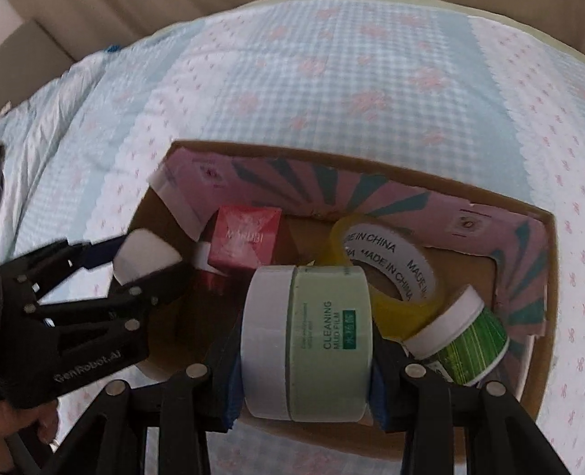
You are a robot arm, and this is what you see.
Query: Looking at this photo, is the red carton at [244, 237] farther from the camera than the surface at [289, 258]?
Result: no
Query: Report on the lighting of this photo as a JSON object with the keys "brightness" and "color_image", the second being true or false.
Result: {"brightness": "moderate", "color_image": true}
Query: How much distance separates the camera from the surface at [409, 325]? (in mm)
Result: 184
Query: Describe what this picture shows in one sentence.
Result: A black gripper holds a white item with a pale green label above an open brown box containing red, yellow and green items, all on a light patterned bedspread.
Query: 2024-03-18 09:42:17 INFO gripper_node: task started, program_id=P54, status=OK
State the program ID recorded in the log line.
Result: The program ID is P54.
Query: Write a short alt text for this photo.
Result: A gripper holding a white and pale green package over an open box of assorted items.
